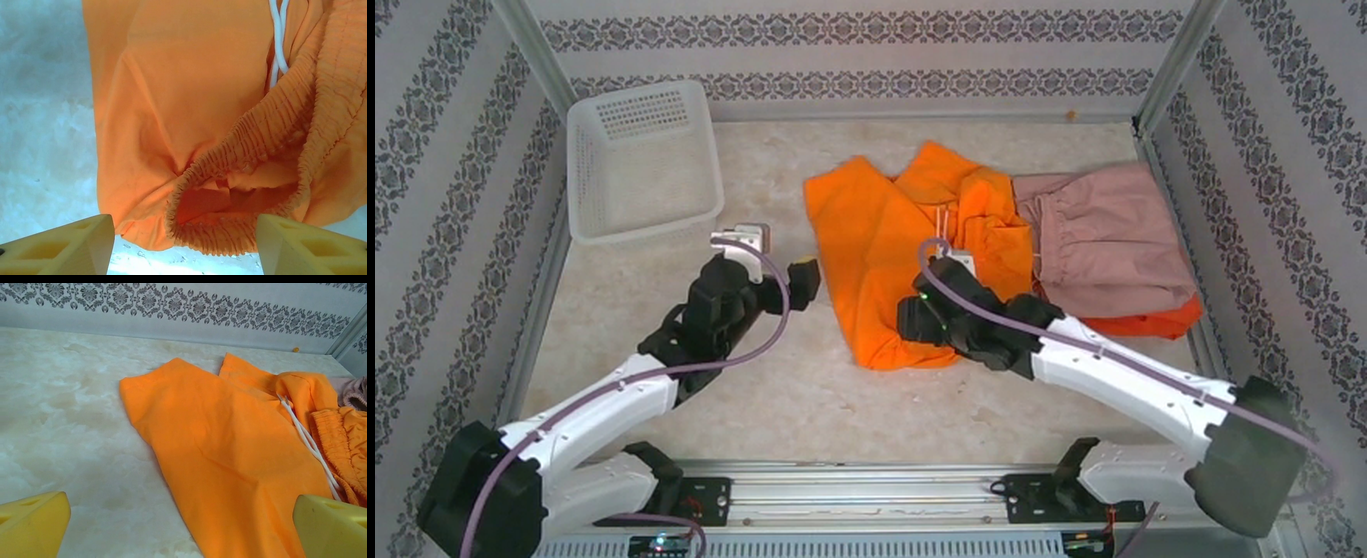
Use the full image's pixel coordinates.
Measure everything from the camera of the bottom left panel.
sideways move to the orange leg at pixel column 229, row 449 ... 6.4 cm to the right
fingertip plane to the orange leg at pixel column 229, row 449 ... 18.4 cm
